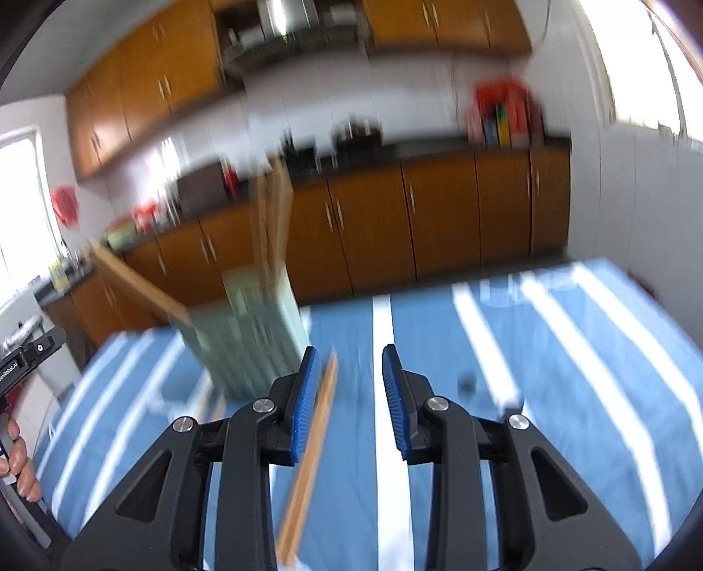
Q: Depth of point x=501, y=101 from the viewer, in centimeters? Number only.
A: 127.2
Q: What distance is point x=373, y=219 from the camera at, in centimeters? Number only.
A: 137.3
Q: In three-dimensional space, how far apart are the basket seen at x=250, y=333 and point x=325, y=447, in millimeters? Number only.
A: 139
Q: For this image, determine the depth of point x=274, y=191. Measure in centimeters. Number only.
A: 17.2
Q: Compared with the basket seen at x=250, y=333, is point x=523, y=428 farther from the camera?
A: No.
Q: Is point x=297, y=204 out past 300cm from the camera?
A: No.
